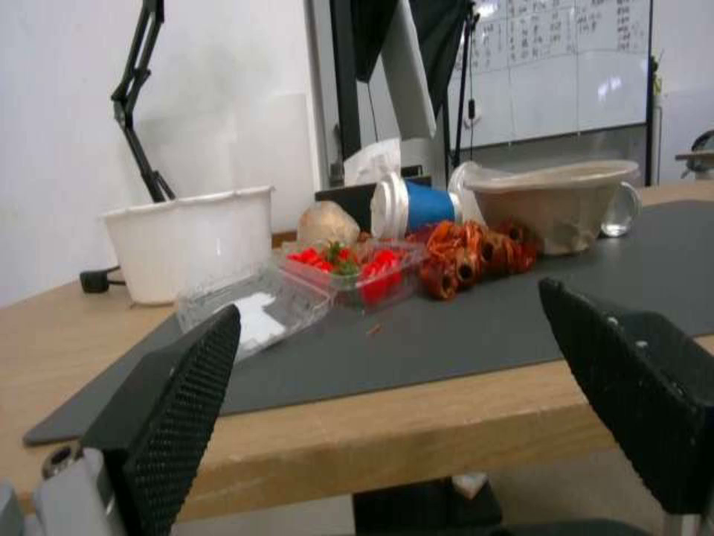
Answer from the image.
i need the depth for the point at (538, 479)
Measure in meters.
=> 1.273 meters
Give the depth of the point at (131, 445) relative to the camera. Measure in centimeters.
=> 7.3 centimeters
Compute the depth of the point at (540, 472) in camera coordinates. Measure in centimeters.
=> 129.7 centimeters
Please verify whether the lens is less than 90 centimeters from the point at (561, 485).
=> No
